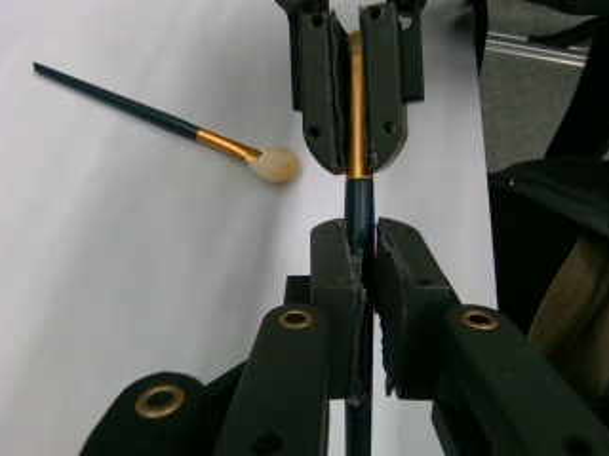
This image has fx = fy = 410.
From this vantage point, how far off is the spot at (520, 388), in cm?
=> 5 centimeters
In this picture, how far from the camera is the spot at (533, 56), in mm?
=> 1179 millimeters
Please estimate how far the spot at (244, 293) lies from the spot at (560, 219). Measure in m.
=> 0.26 meters
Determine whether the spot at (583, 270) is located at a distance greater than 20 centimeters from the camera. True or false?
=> True
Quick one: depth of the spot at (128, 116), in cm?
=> 23 centimeters
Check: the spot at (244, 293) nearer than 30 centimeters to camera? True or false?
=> True
